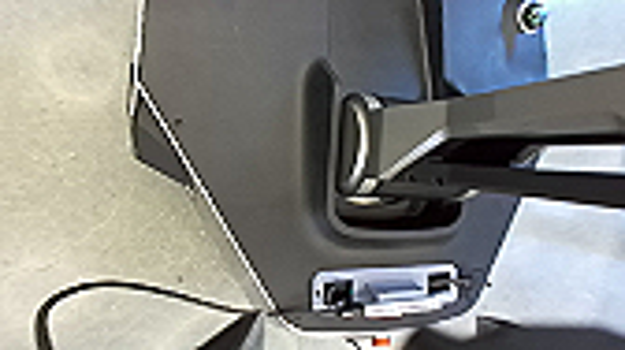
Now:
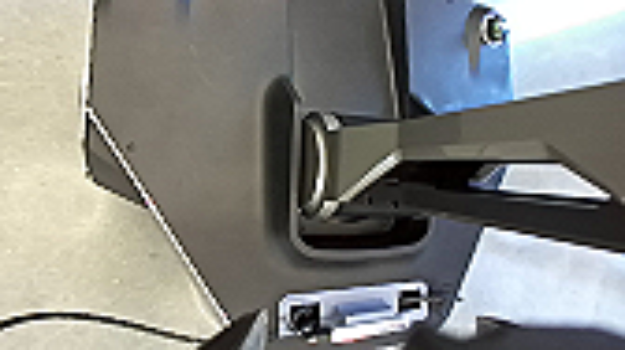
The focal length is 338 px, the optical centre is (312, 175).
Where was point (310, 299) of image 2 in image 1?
[343, 277]
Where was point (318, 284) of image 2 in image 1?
[351, 262]
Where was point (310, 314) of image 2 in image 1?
[343, 291]
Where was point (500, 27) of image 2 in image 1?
[537, 13]
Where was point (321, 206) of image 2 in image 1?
[362, 183]
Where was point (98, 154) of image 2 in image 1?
[146, 129]
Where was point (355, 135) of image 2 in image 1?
[397, 115]
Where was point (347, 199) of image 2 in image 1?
[389, 176]
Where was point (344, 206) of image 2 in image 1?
[383, 184]
